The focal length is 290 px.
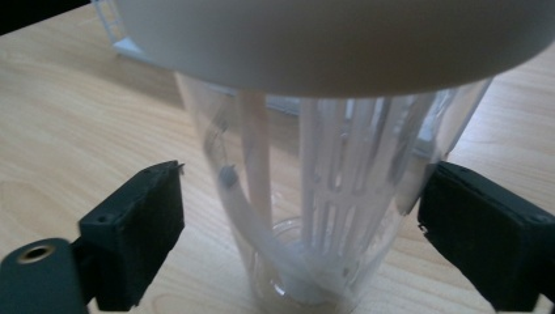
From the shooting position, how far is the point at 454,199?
0.254 ft

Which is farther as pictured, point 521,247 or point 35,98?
point 35,98

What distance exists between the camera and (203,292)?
16.2 centimetres

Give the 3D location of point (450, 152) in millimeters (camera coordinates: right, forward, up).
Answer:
(140, 227, 3)

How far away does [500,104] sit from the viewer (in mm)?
267

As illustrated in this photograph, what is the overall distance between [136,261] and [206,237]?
12.1 cm

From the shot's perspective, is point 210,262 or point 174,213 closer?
point 174,213

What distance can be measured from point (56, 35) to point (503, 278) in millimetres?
579

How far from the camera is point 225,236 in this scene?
18.6 centimetres

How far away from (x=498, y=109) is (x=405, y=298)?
211mm

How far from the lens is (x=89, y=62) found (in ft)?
1.207

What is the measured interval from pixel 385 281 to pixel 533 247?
113 mm

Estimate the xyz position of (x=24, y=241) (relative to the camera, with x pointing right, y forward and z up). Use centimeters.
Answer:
(-17.2, 19.2, -5.8)

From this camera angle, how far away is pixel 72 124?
0.279 metres

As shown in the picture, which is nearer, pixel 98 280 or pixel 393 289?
pixel 98 280

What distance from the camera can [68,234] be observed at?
192 millimetres

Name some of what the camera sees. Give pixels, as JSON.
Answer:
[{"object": "cup", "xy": [321, 196]}]

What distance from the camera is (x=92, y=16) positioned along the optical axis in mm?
487
